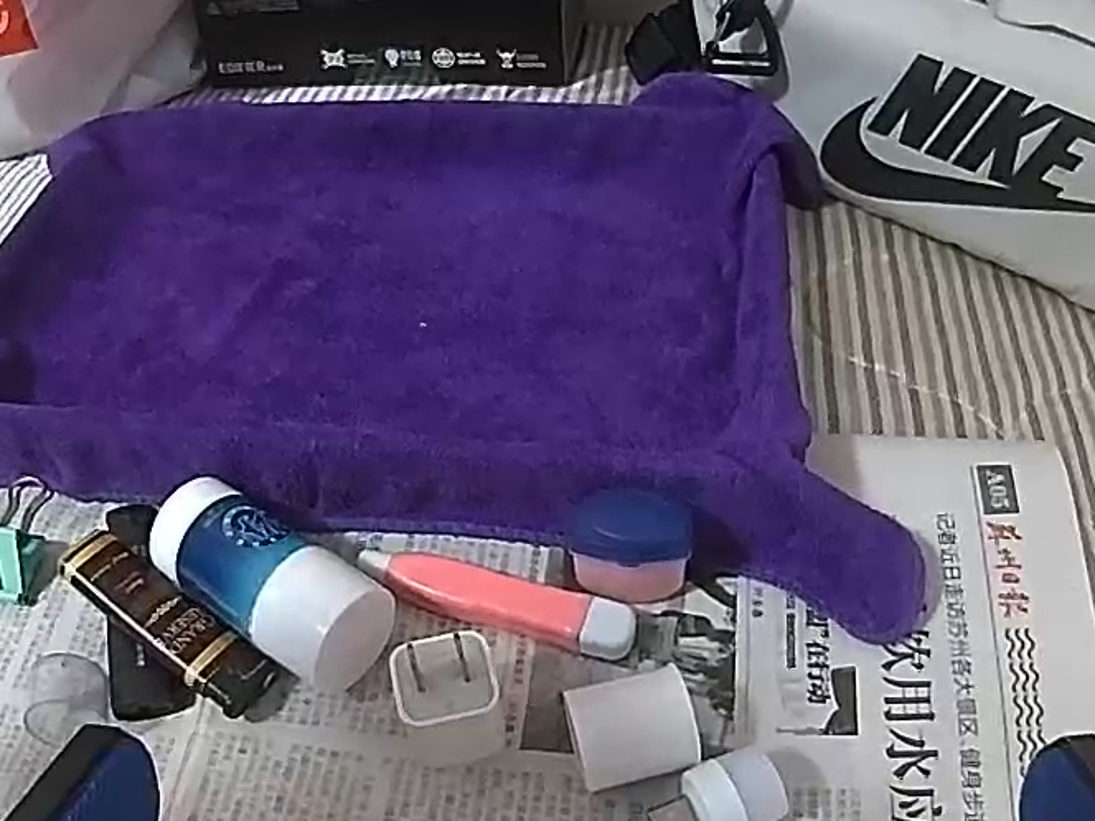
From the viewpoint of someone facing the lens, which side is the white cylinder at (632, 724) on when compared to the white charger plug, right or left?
left
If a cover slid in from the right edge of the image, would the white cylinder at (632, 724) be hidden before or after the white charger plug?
before
